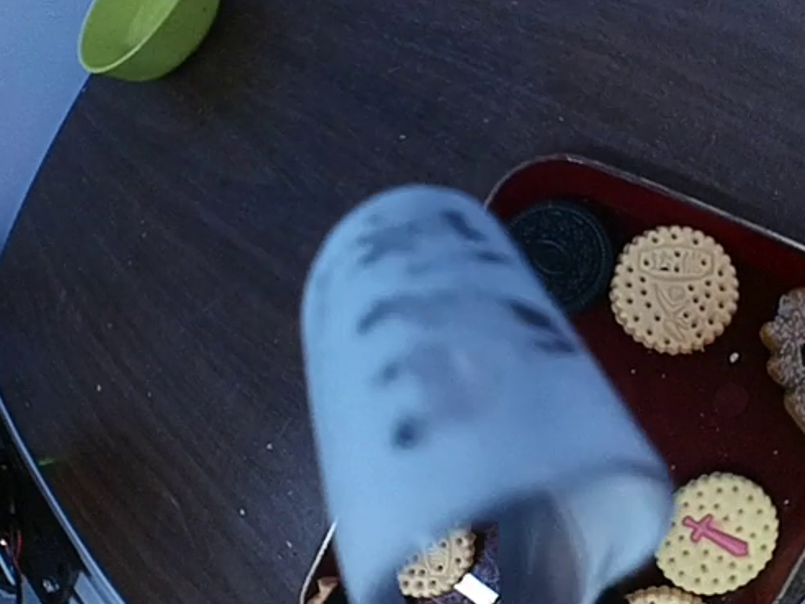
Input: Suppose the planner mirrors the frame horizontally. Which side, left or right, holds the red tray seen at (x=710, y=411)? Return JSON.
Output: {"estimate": "left"}
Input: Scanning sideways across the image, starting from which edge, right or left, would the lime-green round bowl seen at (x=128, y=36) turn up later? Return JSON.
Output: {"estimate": "right"}
